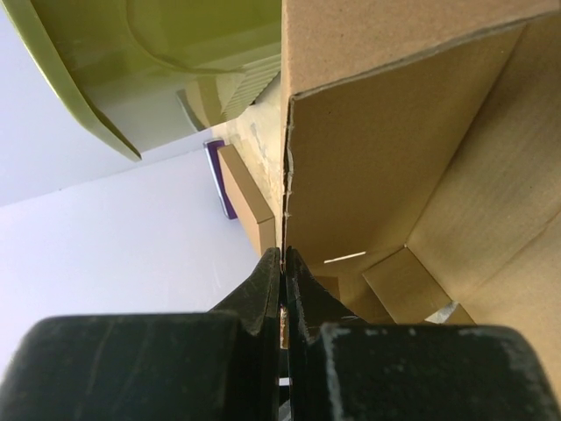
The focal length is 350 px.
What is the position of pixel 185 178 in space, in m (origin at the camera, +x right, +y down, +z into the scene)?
(-0.262, -0.096, 0.883)

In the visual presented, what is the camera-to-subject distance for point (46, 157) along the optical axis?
2.370 feet

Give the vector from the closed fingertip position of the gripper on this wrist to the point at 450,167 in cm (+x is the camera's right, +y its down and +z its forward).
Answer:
(8.1, -4.1, 1.7)

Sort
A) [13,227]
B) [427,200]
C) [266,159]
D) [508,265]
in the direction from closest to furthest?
[508,265]
[427,200]
[266,159]
[13,227]

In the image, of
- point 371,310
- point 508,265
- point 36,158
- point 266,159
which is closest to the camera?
point 508,265

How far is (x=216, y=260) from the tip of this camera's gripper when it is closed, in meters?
0.691

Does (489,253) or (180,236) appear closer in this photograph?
(489,253)

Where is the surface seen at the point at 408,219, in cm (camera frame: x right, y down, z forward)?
(6.8, 0.2, 19.4)

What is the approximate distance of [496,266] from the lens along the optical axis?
0.550 ft

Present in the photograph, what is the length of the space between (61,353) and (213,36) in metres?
0.185

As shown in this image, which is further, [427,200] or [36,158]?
[36,158]

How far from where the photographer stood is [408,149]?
0.141 metres

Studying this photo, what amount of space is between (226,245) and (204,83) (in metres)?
0.634

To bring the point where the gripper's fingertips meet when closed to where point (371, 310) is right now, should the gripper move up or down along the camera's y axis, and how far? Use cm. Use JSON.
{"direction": "down", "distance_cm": 4.2}

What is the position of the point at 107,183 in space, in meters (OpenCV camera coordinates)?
(-0.448, -0.080, 0.852)

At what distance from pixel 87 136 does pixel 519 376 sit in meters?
0.837

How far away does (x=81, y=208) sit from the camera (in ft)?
2.691

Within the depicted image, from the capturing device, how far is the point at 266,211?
57.6 centimetres

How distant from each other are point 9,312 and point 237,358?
0.908 m

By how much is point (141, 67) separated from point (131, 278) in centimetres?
69.5

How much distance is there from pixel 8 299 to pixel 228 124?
23.56 inches

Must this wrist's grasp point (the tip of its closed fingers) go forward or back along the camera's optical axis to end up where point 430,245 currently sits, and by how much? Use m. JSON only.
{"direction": "forward", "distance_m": 0.053}

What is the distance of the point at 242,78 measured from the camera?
251 millimetres

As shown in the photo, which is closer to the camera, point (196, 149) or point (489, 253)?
point (489, 253)

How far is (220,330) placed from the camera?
34 mm

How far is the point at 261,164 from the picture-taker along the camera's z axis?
0.530 m

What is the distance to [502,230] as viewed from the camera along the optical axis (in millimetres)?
156
